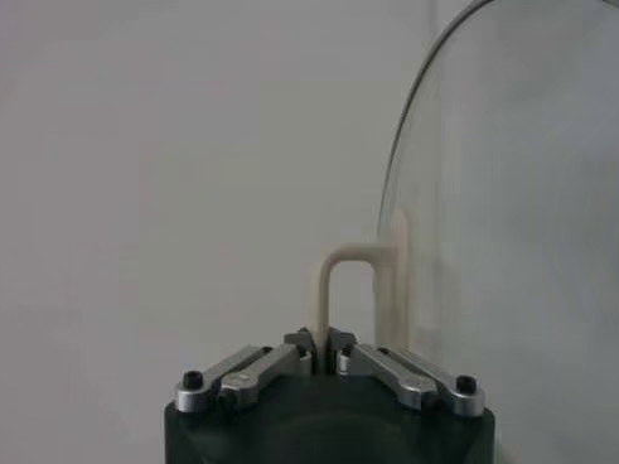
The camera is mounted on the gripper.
pixel (223,115) observed depth - 17.8 inches.
est. distance pixel (53,231) to pixel (77,192) - 2.1 inches.
pixel (53,231) camera distance - 18.1 inches.
camera-to-pixel (96,168) distance - 18.1 inches.
pixel (77,192) depth estimate - 18.1 inches.
pixel (71,270) depth estimate - 18.1 inches.
